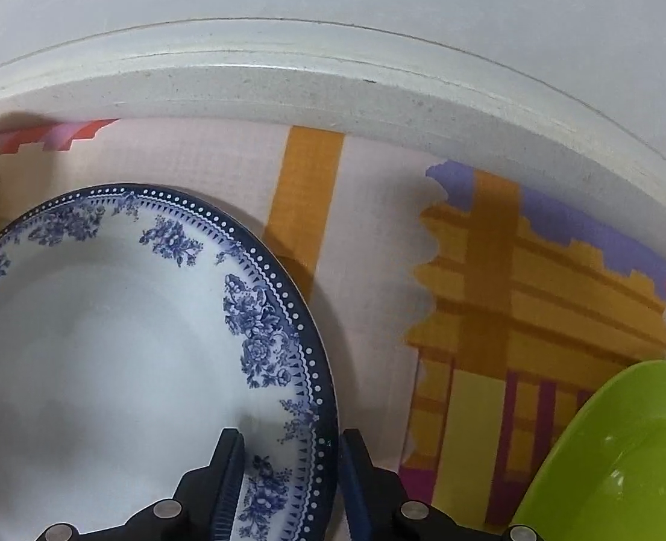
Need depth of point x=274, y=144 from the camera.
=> Relative to the camera, point x=274, y=144 sits at a depth of 179 mm.
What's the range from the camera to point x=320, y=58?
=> In camera coordinates, point x=320, y=58 has a depth of 158 mm.
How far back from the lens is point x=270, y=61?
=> Point x=270, y=61 appears at a camera distance of 156 mm.
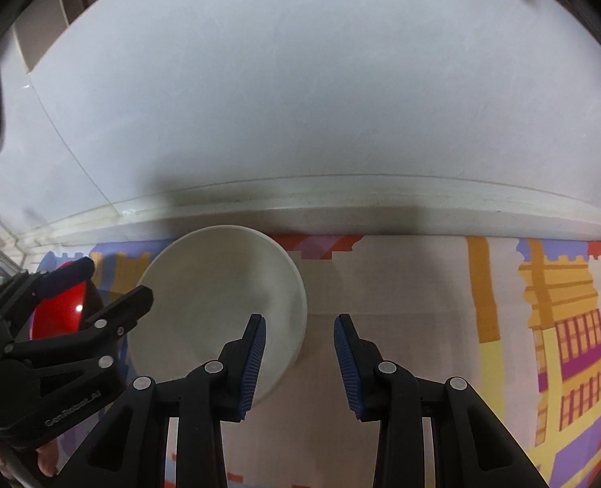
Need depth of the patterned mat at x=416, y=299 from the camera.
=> Relative to the camera, the patterned mat at x=416, y=299 sits at a depth of 166 mm.
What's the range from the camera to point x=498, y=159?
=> In camera coordinates, point x=498, y=159 has a depth of 136 mm.
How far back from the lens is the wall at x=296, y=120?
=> The wall at x=296, y=120 appears at a camera distance of 138 mm.
